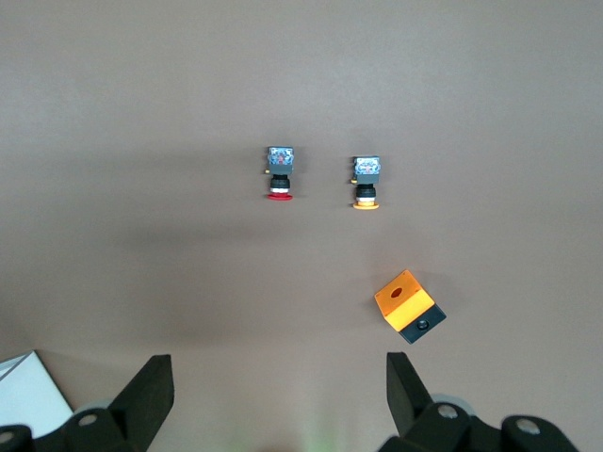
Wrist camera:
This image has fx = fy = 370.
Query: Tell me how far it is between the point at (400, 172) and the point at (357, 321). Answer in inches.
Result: 10.3 in.
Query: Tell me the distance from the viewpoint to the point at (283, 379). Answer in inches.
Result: 25.9 in.
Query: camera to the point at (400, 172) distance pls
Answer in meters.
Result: 0.552 m.
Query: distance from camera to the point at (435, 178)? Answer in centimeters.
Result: 55.6 cm.
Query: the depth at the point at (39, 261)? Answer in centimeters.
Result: 57.7 cm.
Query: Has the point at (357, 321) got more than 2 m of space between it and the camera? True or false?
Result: False.
